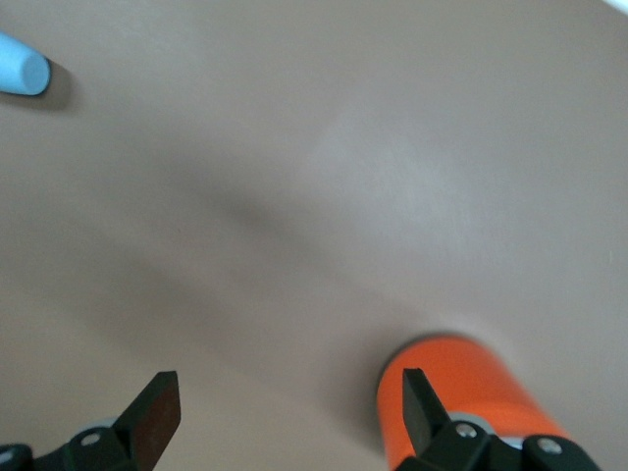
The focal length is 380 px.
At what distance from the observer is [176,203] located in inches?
19.87

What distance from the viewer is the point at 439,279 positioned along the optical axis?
492 millimetres

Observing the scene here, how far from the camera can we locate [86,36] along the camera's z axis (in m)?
0.48

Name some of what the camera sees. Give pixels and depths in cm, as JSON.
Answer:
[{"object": "can", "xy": [460, 393], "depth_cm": 36.6}]

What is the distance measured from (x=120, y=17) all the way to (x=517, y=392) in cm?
62.8

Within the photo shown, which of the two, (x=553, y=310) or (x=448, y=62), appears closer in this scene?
(x=448, y=62)

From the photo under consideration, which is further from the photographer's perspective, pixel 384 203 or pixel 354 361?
pixel 354 361

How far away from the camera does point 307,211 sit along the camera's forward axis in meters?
0.49

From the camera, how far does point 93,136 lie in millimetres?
500

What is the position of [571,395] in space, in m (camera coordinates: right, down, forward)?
(0.339, 0.211, 0.500)

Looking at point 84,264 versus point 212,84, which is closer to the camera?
point 212,84

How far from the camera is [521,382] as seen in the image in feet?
1.65

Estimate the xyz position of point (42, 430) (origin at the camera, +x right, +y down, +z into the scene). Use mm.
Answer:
(-413, 291, 568)

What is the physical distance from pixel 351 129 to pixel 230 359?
352 millimetres

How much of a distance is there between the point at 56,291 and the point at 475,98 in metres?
0.62

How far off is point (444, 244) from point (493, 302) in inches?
3.96

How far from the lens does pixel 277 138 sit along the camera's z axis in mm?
483

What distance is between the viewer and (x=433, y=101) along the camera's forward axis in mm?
462
